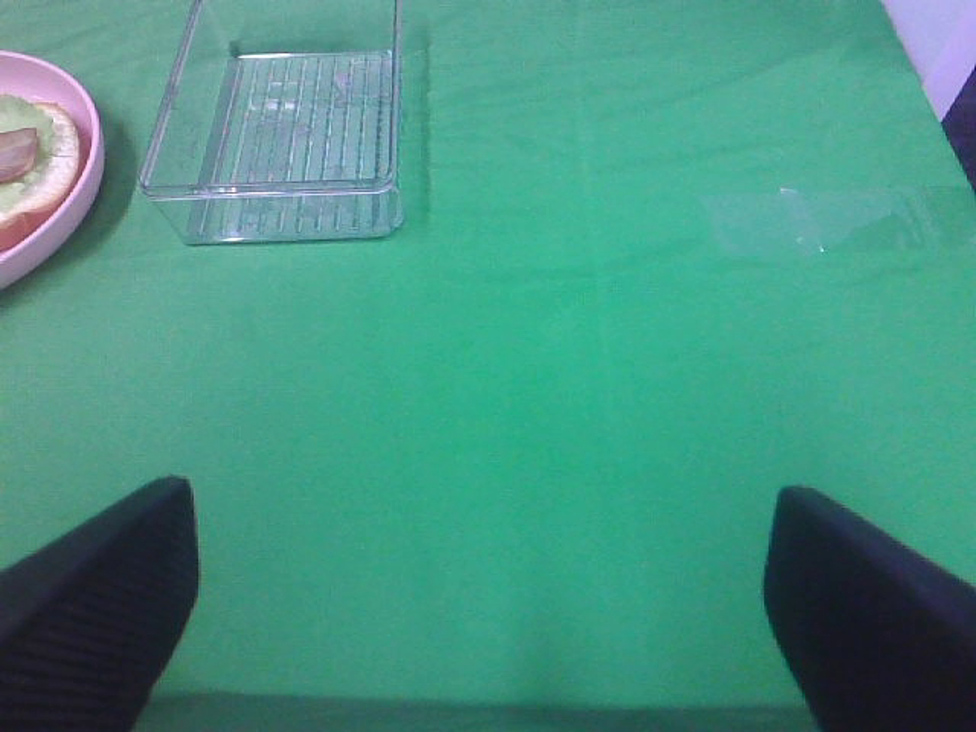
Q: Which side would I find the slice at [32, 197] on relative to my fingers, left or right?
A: left
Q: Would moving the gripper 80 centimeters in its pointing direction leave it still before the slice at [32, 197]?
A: no
